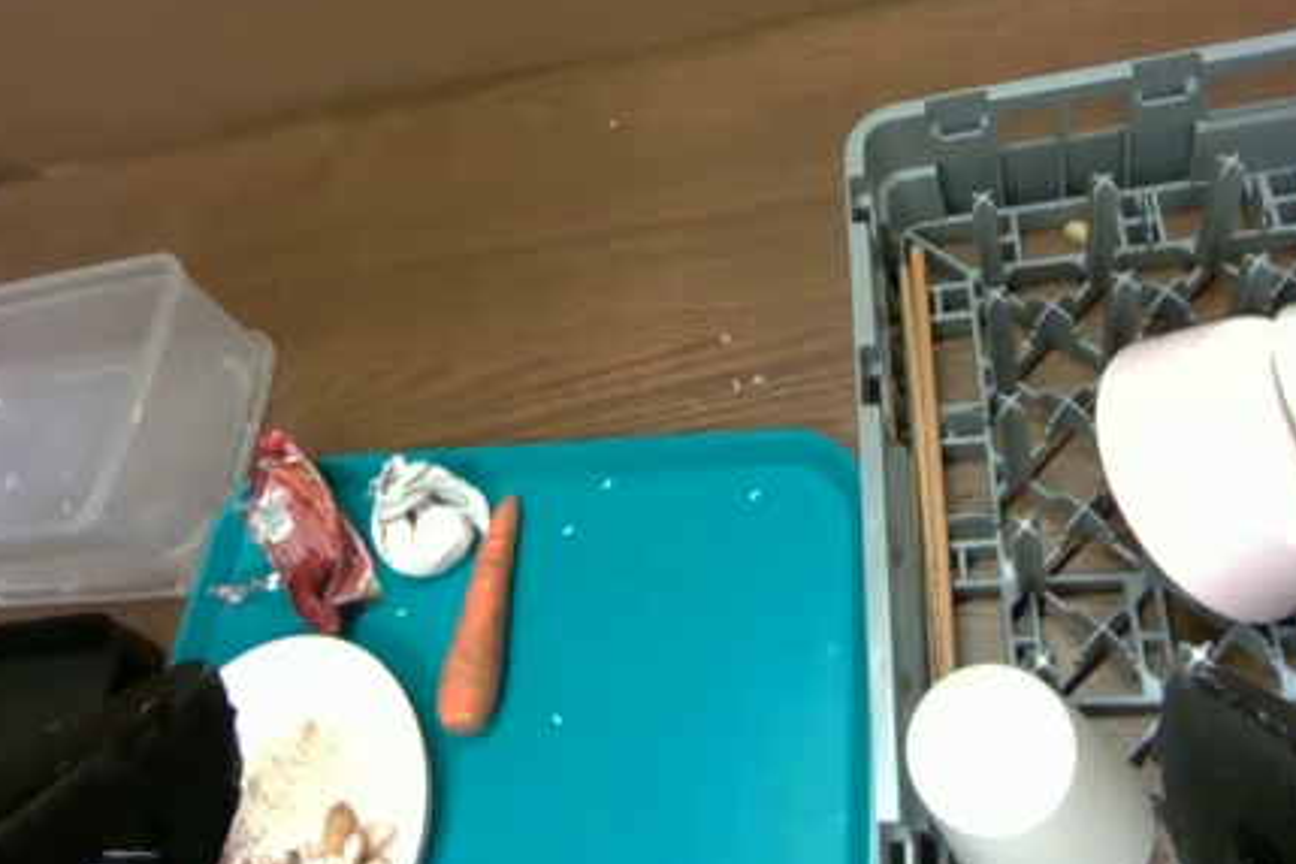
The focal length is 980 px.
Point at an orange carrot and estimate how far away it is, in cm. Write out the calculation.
Location: (475, 663)
Opposite edges: (461, 731), (508, 497)
Apparent size = √((508 − 461)² + (731 − 497)²) = 239 px
Physical size ≈ 12.6 cm
Distance = focal length × physical size ÷ apparent size = 980 × 12.6 ÷ 239 = 51.7 cm
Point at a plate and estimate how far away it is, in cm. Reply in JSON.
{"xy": [306, 678], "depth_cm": 53.5}
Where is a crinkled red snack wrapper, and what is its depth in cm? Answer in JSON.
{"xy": [300, 527], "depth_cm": 58.7}
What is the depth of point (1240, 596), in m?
0.351
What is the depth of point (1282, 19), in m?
0.558
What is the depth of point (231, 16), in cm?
73.5
